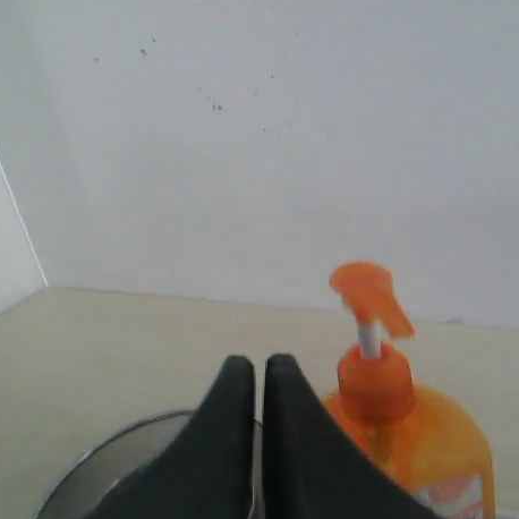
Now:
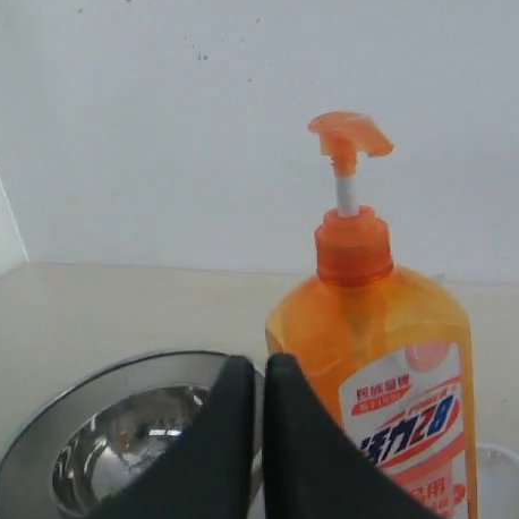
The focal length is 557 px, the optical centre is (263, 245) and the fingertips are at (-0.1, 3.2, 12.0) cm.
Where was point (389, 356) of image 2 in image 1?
[414, 494]
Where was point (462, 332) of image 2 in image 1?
[485, 464]
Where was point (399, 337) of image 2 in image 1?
[424, 475]
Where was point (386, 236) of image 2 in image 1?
[409, 374]
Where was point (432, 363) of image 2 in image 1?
[455, 495]
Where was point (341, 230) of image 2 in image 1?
[364, 372]
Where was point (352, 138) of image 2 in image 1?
[374, 309]
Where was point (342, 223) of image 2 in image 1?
[365, 365]
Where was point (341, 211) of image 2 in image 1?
[363, 353]
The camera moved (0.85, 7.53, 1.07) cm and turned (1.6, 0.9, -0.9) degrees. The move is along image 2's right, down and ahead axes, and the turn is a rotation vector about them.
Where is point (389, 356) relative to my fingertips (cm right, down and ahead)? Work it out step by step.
Same point in image 1: (414, 494)
Lens distortion: small
Corrected for the turn = (414, 494) rotated by (-1.6, -0.9, 0.9) degrees = (402, 514)
Parallax in y = 514 − 356 = 158 px
Pixels from centre = 514 − 245 = 269 px
Depth = (focal length × move down − pixels from centre × move ahead) ÷ parallax = (557 × 7.53 − 269 × 1.07) ÷ 158 = (4194.21 − 287.83) ÷ 158 = 3906.38 ÷ 158 = 24.7 cm
Right of the camera = (x − centre x) × depth ÷ focal length = (389 − 263) × 24.7 ÷ 557 = 5.6 cm
Down from the camera = (y − centre y) × depth ÷ focal length = (356 − 245) × 24.7 ÷ 557 = 4.9 cm
Offset = (right, down, depth) − fingertips = (5.6, 4.9, 24.7) − (-0.1, 3.2, 12.0) = (5.7, 1.7, 12.7) cm
Is that point where the fingertips would close? no
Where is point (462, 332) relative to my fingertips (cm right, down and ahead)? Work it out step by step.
Same point in image 1: (485, 464)
Lens distortion: small
Corrected for the turn = (485, 464) rotated by (-1.6, -0.9, 0.9) degrees = (474, 484)
Parallax in y = 484 − 332 = 152 px
Pixels from centre = 484 − 245 = 239 px
Depth = (focal length × move down − pixels from centre × move ahead) ÷ parallax = (557 × 7.53 − 239 × 1.07) ÷ 152 = (4194.21 − 255.73) ÷ 152 = 3938.48 ÷ 152 = 25.9 cm
Right of the camera = (x − centre x) × depth ÷ focal length = (462 − 263) × 25.9 ÷ 557 = 9.3 cm
Down from the camera = (y − centre y) × depth ÷ focal length = (332 − 245) × 25.9 ÷ 557 = 4.0 cm
Offset = (right, down, depth) − fingertips = (9.3, 4.0, 25.9) − (-0.1, 3.2, 12.0) = (9.4, 0.8, 13.9) cm
Is that point where the fingertips would close? no
